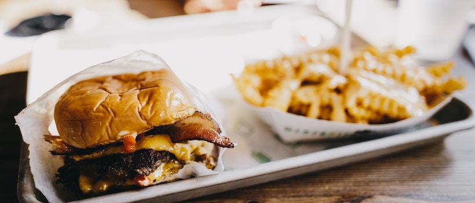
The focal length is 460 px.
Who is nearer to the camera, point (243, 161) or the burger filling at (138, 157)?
The burger filling at (138, 157).

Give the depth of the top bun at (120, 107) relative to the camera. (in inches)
12.5 in.

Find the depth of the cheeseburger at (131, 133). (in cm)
31.9 cm.

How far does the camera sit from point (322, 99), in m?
0.423 m.

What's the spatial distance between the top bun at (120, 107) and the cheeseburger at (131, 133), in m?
0.020 m.

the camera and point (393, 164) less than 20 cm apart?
Nope.

